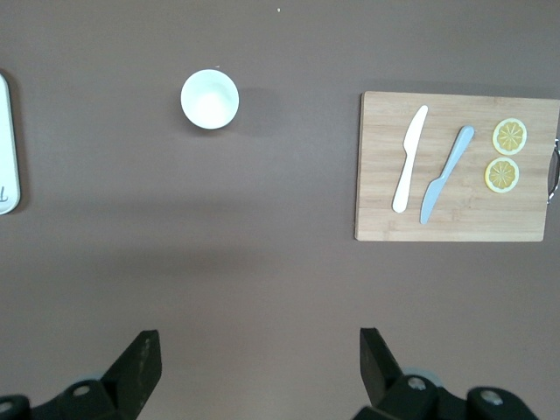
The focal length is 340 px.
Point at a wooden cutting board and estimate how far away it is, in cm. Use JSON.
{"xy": [469, 212], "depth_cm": 56.6}
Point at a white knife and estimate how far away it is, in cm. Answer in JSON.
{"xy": [415, 129], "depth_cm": 54.0}
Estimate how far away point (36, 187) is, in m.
0.522
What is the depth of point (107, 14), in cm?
49.8
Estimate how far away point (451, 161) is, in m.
0.551
